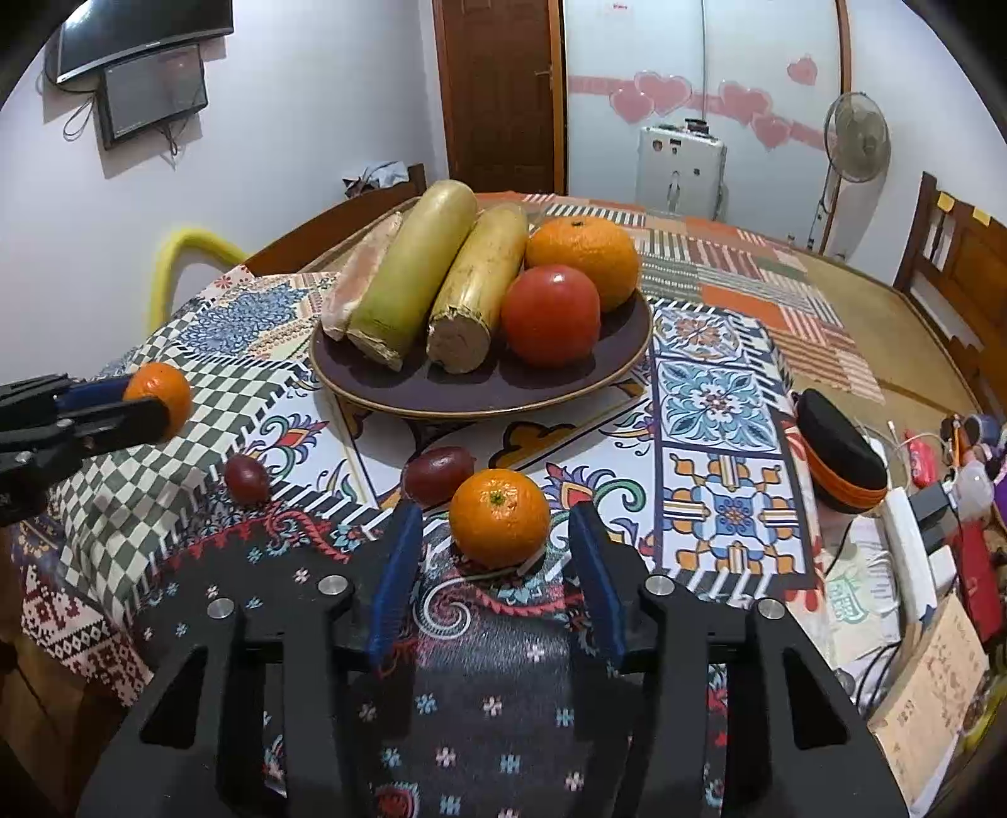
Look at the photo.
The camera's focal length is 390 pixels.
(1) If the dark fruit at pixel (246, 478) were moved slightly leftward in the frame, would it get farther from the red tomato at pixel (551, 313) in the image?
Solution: yes
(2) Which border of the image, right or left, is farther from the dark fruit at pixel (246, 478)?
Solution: right
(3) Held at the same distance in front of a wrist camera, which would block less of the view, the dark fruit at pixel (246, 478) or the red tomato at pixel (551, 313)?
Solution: the dark fruit
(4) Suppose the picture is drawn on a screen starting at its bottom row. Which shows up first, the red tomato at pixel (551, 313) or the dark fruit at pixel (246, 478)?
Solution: the dark fruit
